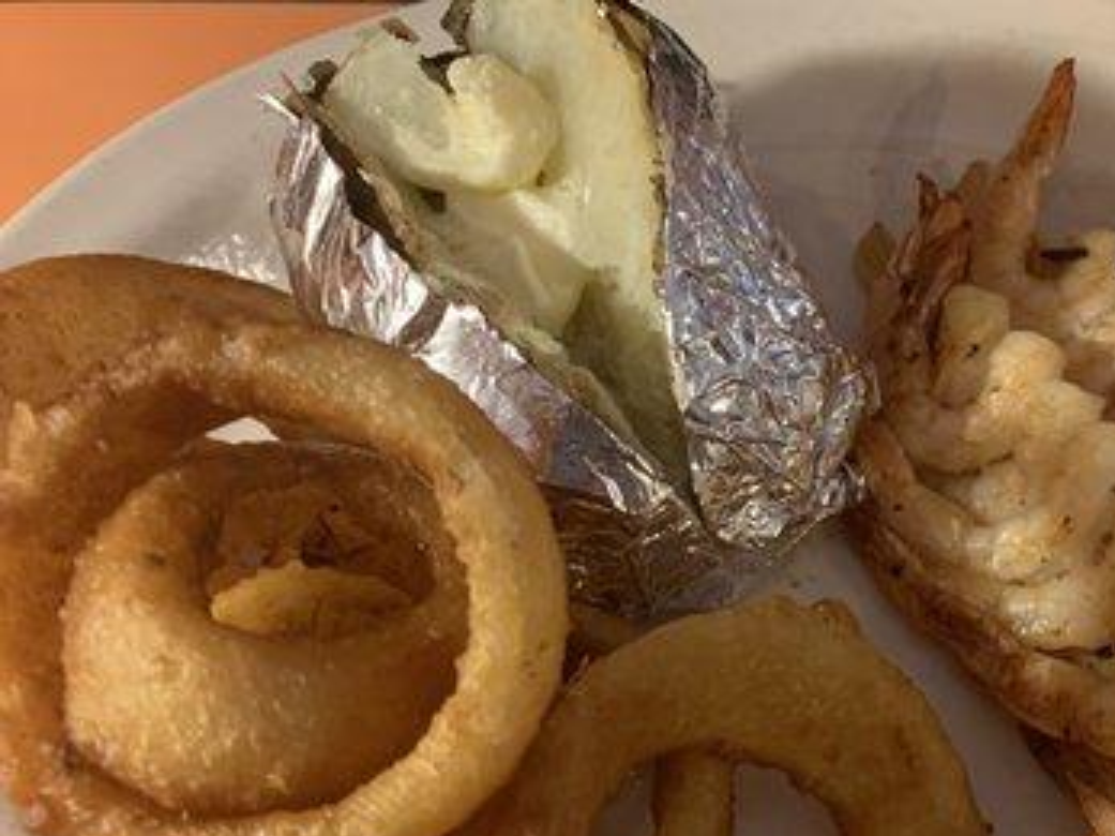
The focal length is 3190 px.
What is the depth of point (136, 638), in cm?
47.6
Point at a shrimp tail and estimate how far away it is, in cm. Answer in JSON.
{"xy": [917, 278], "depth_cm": 56.5}
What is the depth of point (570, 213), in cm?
53.8
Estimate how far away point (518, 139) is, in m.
0.532
